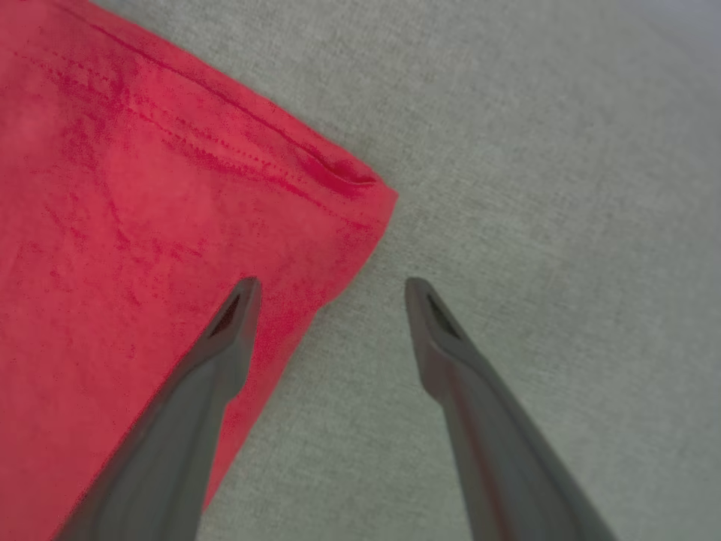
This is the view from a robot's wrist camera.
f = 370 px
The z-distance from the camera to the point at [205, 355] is 78 mm.
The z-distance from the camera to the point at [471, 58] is 133 mm.
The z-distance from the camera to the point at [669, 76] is 162 mm.
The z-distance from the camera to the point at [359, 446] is 146 mm.
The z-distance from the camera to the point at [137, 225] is 111 mm.
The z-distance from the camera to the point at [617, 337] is 171 mm.
